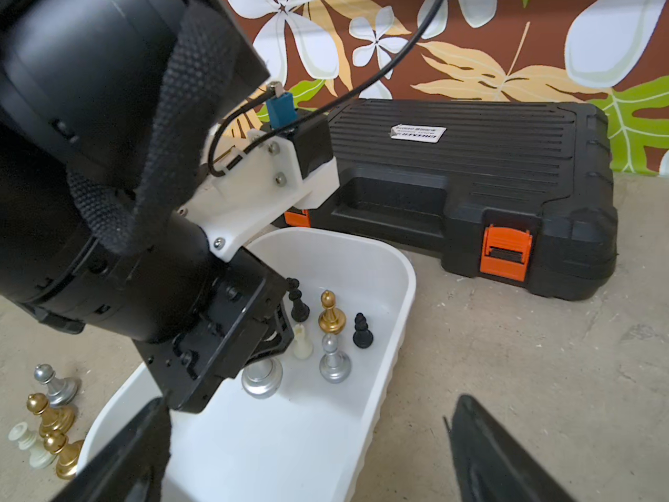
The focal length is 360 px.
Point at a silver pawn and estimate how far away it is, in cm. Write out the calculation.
Pixel: (54, 387)
Edges: (34, 377), (73, 397)
Apparent size = √((73 - 34)² + (397 - 377)²) = 44 px
Real size ≈ 3.6 cm
Depth = focal length · real size / apparent size = 360 · 3.6 / 44 = 29.5 cm
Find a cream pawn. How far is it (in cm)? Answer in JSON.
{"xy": [27, 440], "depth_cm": 26.6}
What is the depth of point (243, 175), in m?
0.18
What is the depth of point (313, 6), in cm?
58.0
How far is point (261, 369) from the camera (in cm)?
29.5
